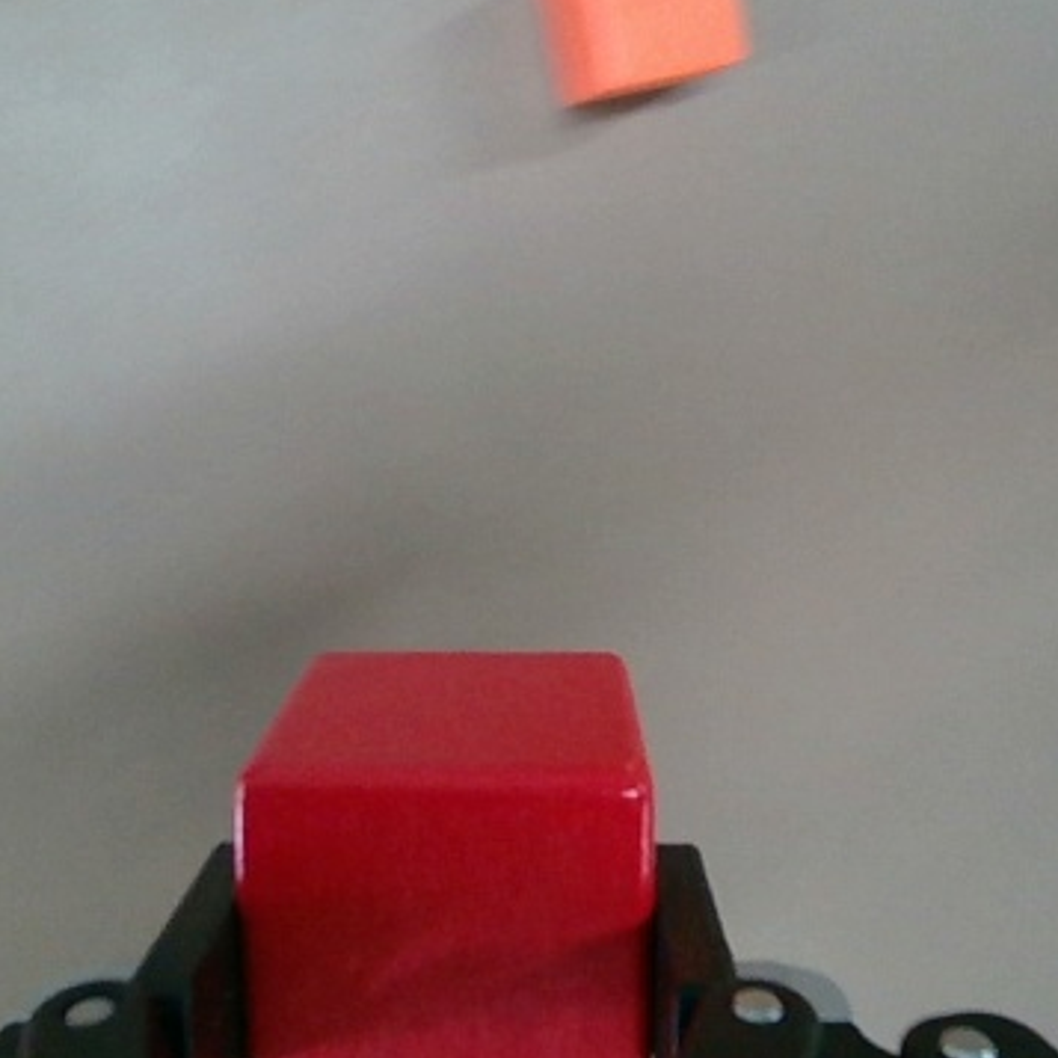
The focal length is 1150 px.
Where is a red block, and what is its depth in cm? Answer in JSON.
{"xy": [446, 810], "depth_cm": 13.3}
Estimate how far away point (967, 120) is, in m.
0.47
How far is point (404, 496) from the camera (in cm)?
43.7
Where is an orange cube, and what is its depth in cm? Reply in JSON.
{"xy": [644, 13], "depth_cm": 38.1}
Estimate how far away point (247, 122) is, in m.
0.40
